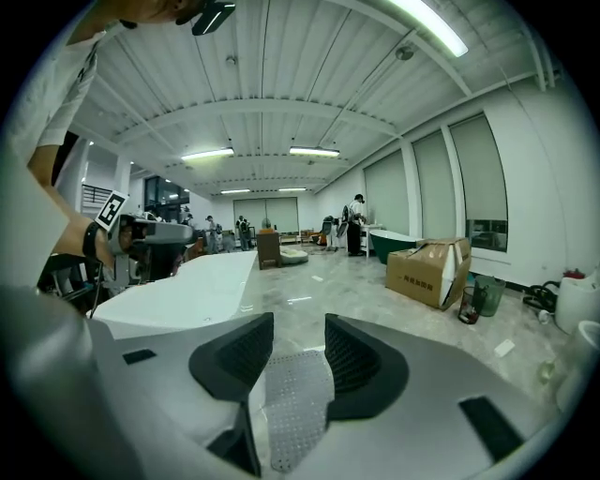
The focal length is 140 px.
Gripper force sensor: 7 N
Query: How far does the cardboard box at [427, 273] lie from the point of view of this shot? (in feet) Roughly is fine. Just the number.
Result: 4
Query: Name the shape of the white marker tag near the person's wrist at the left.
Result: Roughly square
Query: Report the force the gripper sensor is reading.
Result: The gripper force sensor reads 7 N.
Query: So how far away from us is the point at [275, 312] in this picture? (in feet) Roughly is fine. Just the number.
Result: 4
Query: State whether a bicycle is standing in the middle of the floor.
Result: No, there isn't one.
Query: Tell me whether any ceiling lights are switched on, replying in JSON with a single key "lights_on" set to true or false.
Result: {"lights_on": true}
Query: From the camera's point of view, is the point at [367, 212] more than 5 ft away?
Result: Yep
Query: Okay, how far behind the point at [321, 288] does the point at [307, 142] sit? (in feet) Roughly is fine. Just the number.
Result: 4
